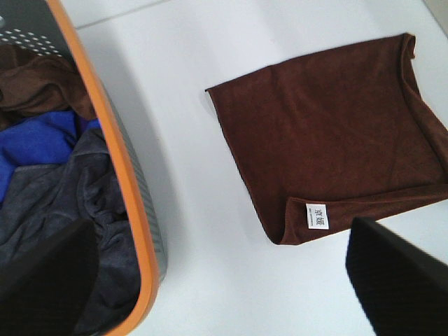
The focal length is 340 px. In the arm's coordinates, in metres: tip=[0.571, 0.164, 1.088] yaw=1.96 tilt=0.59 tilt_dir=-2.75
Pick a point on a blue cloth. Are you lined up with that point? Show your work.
Blue cloth: pixel (43, 139)
Spot straight below the gripper: (216, 234)
Offset right in the picture ≈ -0.212 m
Offset up in the picture ≈ 0.112 m
Picture right, in the arm's axes = (cos(yaw), sin(yaw)) = (cos(1.96), sin(1.96)) = (-0.379, 0.925)
Picture up, in the arm's axes = (-sin(yaw), cos(yaw)) = (-0.925, -0.379)
Move = offset right · picture right + offset up · picture up = -0.212 · (-0.379, 0.925) + 0.112 · (-0.925, -0.379) = (-0.023, -0.239) m
New position = tip + move = (0.571, 0.164) + (-0.023, -0.239) = (0.548, -0.075) m
Distance to move = √((-0.023)² + (-0.239)²) = 0.240 m
Lined up (within 0.02 m)? 0.240 ≥ 0.02, so no
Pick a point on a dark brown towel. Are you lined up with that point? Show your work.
Dark brown towel: pixel (332, 127)
Spot straight below the gripper: (216, 234)
Offset right in the picture ≈ 0.166 m
Offset up in the picture ≈ 0.155 m
Picture right, in the arm's axes = (cos(yaw), sin(yaw)) = (cos(1.96), sin(1.96)) = (-0.379, 0.925)
Picture up, in the arm's axes = (-sin(yaw), cos(yaw)) = (-0.925, -0.379)
Move = offset right · picture right + offset up · picture up = 0.166 · (-0.379, 0.925) + 0.155 · (-0.925, -0.379) = (-0.206, 0.095) m
New position = tip + move = (0.571, 0.164) + (-0.206, 0.095) = (0.365, 0.259) m
Distance to move = √((-0.206)² + 0.095²) = 0.227 m
Lined up (within 0.02 m)? 0.227 ≥ 0.02, so no
